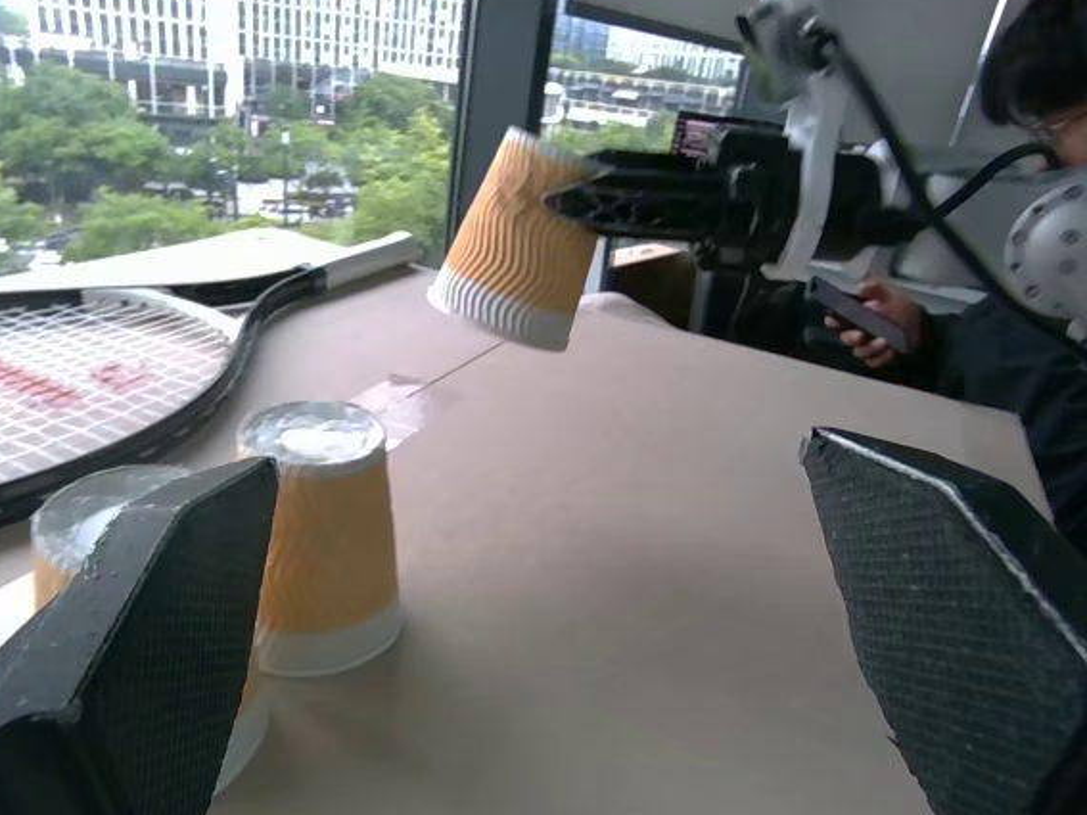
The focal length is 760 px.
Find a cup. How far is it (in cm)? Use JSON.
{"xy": [330, 608], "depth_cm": 26.8}
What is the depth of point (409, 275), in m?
0.78
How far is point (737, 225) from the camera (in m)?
0.31
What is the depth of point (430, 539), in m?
0.36
